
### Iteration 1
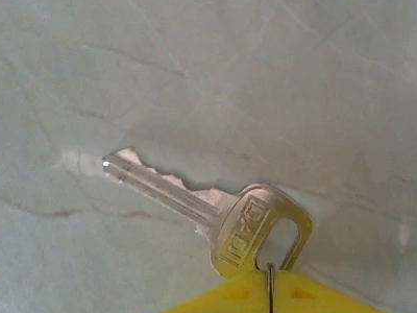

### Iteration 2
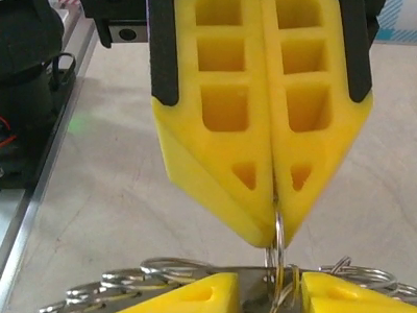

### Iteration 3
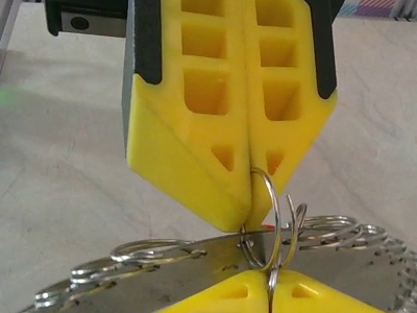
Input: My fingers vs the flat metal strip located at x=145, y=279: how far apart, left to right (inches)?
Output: Left by 1.2 in.
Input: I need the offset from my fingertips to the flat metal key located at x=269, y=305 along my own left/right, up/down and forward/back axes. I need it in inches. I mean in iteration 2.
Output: Left by 0.0 in, down by 0.3 in and forward by 0.2 in.
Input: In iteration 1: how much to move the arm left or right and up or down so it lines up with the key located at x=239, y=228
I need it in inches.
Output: Left by 0.3 in and up by 0.3 in.
